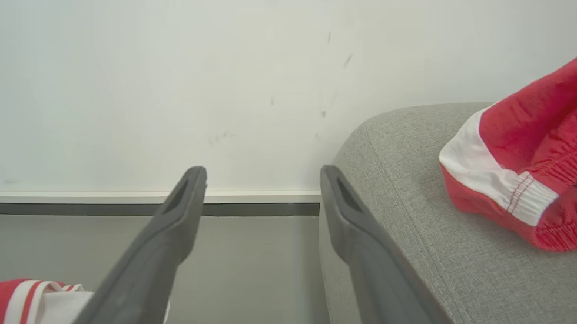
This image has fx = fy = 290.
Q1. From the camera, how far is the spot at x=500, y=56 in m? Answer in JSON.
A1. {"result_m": 0.459}

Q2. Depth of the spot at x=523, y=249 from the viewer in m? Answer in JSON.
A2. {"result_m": 0.178}

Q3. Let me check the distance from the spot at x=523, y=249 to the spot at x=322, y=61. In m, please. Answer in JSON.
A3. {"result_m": 0.365}

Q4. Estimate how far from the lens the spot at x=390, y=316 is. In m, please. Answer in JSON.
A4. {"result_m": 0.062}

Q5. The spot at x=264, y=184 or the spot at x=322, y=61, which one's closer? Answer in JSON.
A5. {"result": "spot at x=322, y=61"}

